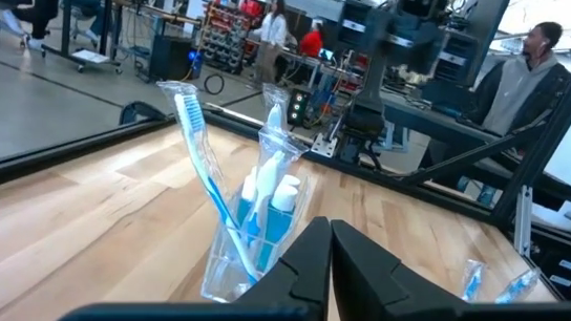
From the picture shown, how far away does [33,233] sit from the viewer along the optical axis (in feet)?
0.879

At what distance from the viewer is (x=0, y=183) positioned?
0.312 metres

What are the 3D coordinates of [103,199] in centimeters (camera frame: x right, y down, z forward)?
(-17.2, 3.7, 32.6)

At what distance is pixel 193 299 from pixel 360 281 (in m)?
0.218

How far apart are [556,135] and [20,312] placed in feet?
2.652

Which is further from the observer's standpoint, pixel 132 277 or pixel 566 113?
pixel 566 113

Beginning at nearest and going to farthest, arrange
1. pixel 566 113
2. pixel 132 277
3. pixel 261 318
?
pixel 261 318 < pixel 132 277 < pixel 566 113

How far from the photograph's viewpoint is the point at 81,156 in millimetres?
381

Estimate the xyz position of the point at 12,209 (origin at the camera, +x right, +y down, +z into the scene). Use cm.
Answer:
(-22.5, 4.0, 28.4)

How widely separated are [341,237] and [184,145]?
1.348 feet

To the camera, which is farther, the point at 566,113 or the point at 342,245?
the point at 566,113

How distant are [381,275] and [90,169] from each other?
1.224 feet

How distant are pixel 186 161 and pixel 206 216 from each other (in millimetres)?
112

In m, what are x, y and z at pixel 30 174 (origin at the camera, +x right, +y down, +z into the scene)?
(-0.242, 0.014, 0.329)

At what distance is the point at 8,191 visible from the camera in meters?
0.301

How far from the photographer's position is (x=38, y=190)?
0.312 m

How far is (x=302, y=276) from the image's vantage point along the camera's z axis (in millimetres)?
67

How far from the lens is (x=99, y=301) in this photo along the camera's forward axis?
0.776 ft

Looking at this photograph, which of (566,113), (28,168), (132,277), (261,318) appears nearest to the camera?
(261,318)

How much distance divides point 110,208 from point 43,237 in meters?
0.060

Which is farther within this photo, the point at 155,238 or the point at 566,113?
the point at 566,113

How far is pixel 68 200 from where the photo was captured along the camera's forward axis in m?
0.311

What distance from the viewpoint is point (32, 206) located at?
293 millimetres
